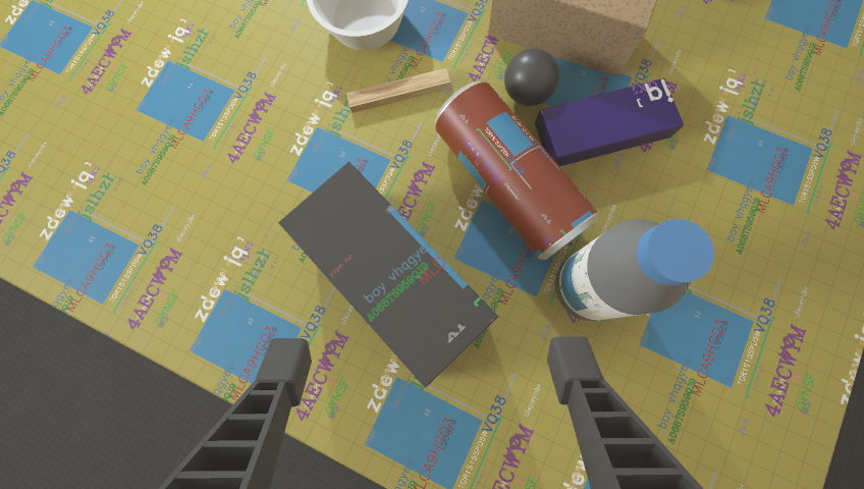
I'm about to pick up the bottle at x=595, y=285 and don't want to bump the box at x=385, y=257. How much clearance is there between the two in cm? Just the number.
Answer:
5.6
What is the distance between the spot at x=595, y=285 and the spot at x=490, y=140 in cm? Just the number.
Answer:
12.4
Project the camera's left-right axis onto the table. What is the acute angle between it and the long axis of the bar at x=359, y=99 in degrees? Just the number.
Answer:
14
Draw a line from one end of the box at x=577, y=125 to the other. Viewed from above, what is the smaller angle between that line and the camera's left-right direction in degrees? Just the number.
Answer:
15
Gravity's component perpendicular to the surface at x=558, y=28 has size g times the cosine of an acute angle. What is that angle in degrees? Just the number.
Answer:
90
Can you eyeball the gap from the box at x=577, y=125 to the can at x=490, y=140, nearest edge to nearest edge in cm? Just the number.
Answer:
0.7
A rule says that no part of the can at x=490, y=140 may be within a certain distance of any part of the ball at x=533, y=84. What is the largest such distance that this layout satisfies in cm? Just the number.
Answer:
1.3
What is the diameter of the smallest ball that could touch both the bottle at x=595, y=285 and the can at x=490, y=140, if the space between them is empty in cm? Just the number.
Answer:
0.9
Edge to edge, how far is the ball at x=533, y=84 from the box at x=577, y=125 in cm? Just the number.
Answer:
0.7
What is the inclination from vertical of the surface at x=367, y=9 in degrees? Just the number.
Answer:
90
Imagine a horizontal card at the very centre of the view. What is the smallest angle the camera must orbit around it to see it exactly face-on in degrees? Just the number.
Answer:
12
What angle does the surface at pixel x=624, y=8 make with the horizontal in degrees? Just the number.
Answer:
0
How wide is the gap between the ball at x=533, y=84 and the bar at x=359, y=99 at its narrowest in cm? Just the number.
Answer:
4.4
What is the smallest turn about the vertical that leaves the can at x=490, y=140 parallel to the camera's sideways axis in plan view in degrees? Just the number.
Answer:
54
